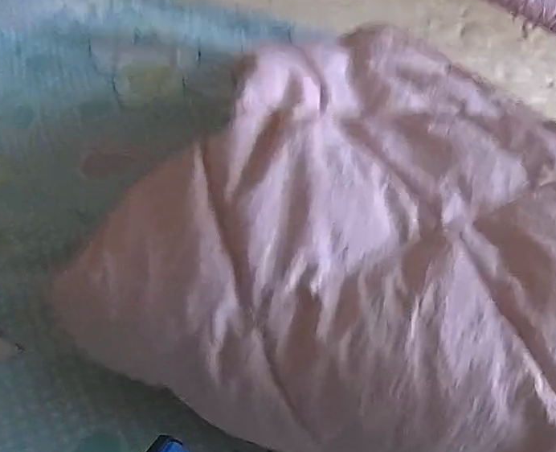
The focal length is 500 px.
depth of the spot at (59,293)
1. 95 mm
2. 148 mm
2
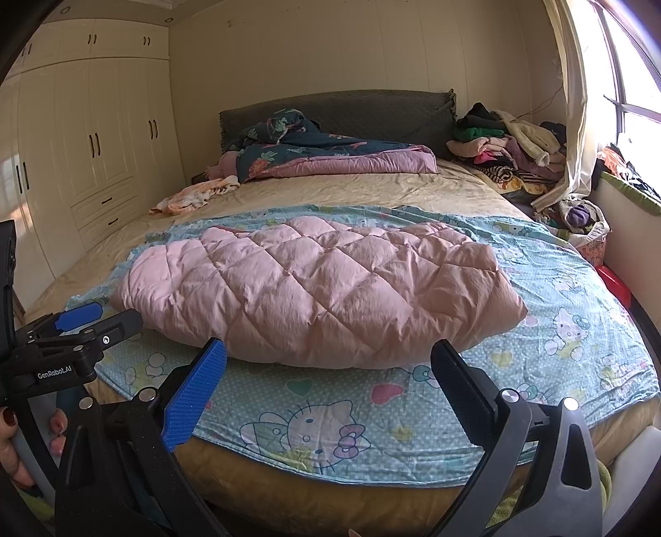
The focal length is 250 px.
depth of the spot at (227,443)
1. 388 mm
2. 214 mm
2
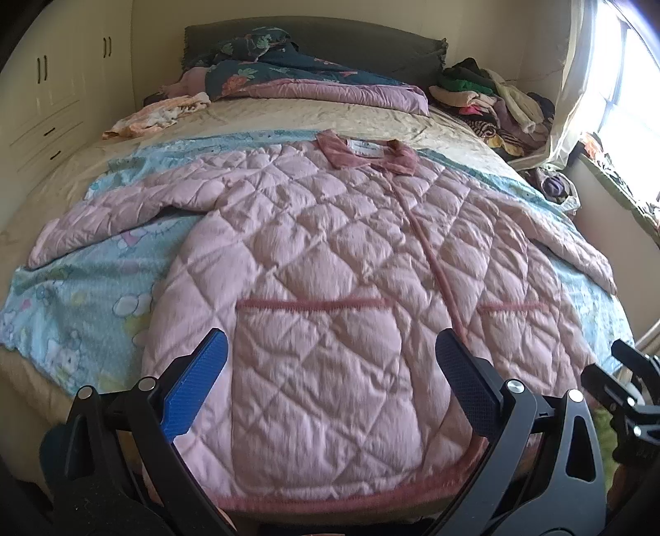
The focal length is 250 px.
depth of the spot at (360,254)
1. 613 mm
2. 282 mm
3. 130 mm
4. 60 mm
2
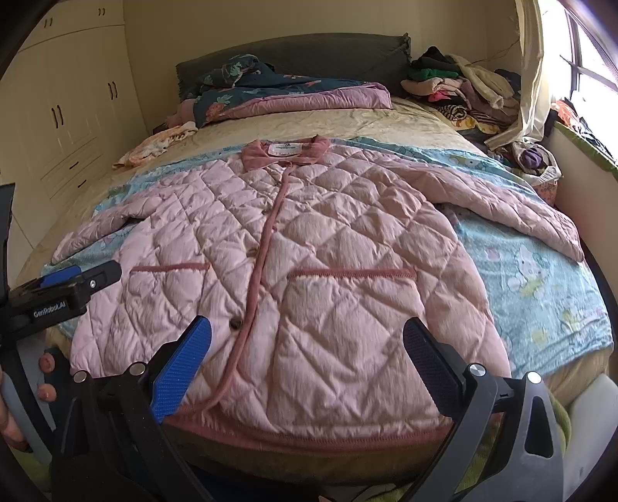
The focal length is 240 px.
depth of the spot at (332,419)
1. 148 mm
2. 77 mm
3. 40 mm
1
